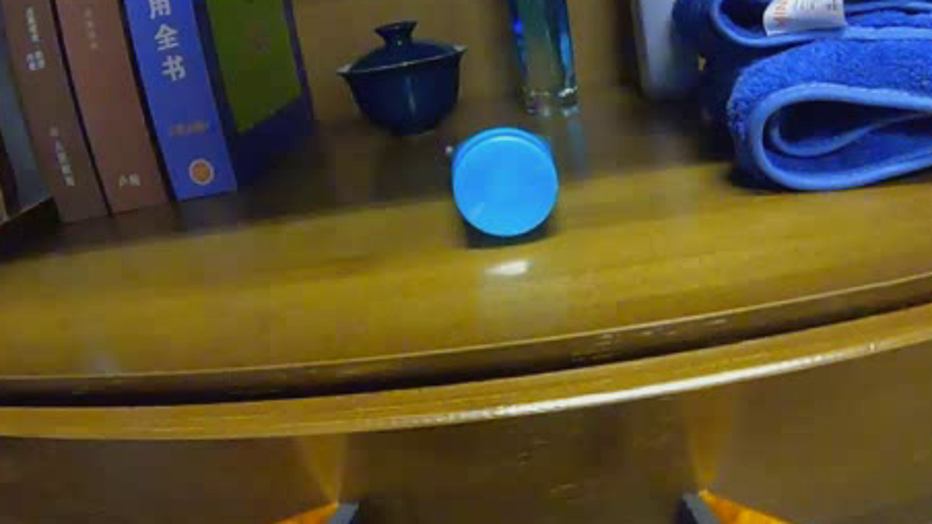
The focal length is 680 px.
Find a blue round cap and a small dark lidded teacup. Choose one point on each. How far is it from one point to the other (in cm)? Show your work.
Blue round cap: pixel (504, 182), depth ~ 19.2 cm
Small dark lidded teacup: pixel (403, 77), depth ~ 34.6 cm
Offset in the image plane ~ 10.0 cm
Depth offset = 34.6 - 19.2 = 15.4 cm
Straight-line distance = sqrt(offset in the image plane**2 + depth offset**2) = sqrt(10.0**2 + 15.4**2) = 18.4 cm
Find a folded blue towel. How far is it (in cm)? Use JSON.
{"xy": [924, 71], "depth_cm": 17.3}
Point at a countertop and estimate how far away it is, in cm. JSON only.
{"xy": [502, 291], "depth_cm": 16.4}
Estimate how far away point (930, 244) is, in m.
0.150
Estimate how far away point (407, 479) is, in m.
0.127
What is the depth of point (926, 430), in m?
0.126
